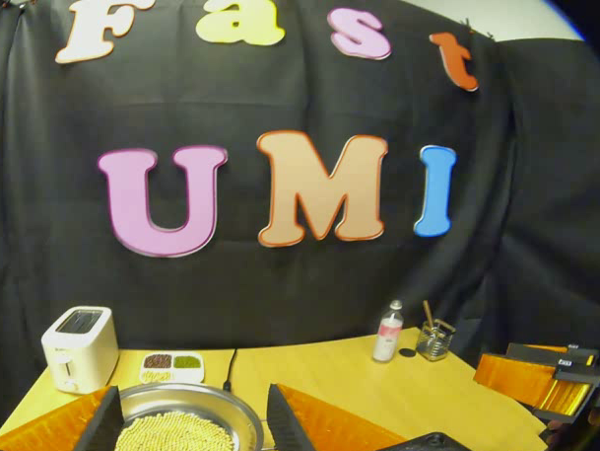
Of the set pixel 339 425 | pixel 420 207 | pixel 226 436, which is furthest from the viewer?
pixel 420 207

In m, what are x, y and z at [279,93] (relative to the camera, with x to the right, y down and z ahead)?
(-0.029, -0.385, 0.757)

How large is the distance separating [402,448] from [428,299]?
1048mm

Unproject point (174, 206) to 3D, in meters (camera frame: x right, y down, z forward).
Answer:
(-0.298, -0.054, 0.715)

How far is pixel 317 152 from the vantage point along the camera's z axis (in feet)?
2.58

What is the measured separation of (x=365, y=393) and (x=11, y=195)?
109.3 cm

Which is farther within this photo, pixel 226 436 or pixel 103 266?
pixel 103 266

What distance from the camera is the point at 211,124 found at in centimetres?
72.0

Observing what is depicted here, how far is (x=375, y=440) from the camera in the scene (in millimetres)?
87

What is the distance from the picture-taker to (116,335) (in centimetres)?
70.6

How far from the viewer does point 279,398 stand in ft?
0.42

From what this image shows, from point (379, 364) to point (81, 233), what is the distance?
91.0cm

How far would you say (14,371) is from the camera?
0.50m

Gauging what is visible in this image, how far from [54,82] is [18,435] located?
3.138 feet

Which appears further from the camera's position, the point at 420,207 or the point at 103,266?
the point at 420,207

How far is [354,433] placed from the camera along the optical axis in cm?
9.3

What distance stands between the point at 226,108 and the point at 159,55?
26.3 cm

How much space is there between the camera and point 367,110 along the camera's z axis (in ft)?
2.67

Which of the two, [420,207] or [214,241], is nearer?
[214,241]

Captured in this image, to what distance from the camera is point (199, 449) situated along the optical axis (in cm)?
36.9

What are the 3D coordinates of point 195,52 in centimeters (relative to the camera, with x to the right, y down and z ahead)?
(-23.2, -53.5, 70.2)

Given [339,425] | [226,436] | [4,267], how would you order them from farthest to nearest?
[4,267] > [226,436] > [339,425]

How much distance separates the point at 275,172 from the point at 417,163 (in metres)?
0.45
